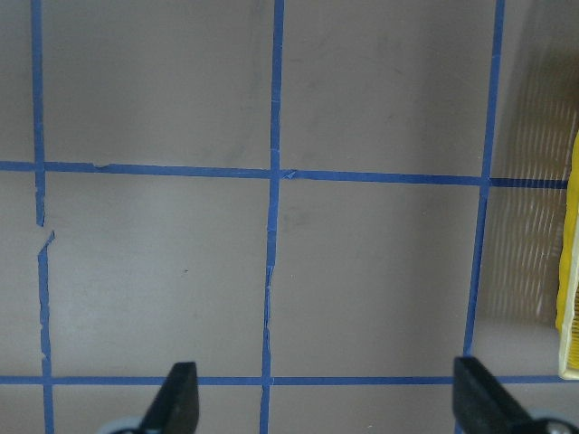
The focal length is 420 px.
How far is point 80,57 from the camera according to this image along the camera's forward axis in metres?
0.424

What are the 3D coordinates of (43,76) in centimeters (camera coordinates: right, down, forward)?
(-25.1, -14.3, 42.4)

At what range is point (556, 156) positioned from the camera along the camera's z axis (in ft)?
1.566

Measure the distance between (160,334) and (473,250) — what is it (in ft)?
1.212

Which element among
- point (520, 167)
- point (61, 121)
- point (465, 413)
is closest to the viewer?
point (465, 413)

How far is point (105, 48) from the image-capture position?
1.394 feet

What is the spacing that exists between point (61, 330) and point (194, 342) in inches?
5.77

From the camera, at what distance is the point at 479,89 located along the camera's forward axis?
1.508ft

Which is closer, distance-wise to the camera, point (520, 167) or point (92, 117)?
point (92, 117)

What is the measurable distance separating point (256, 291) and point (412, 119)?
0.257m

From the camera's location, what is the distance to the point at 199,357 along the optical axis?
480 millimetres

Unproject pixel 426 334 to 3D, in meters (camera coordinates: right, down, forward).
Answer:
(0.159, 0.138, 0.496)

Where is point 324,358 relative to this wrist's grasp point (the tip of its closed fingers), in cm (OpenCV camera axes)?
(2.7, 10.7, 33.1)

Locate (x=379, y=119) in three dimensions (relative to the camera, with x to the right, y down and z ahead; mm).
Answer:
(95, -106, 456)

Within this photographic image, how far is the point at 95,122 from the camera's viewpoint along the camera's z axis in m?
0.435

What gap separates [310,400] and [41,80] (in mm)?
457

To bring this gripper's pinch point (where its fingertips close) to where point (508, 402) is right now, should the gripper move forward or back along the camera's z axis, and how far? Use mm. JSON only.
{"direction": "back", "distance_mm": 47}

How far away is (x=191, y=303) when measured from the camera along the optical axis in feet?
1.541

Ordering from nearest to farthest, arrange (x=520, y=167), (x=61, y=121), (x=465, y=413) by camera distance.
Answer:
1. (x=465, y=413)
2. (x=61, y=121)
3. (x=520, y=167)

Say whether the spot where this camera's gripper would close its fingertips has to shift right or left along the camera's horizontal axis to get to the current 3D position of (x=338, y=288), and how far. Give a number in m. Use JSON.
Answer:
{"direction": "right", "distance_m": 0.042}

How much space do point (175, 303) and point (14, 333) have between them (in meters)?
0.178

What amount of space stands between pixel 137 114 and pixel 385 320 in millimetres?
357

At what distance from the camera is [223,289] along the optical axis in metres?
0.470

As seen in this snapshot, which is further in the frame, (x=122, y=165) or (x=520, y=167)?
(x=520, y=167)

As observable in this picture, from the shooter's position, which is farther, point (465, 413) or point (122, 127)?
point (122, 127)

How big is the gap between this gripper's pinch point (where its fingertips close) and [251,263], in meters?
0.313

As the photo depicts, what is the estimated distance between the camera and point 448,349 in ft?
1.644
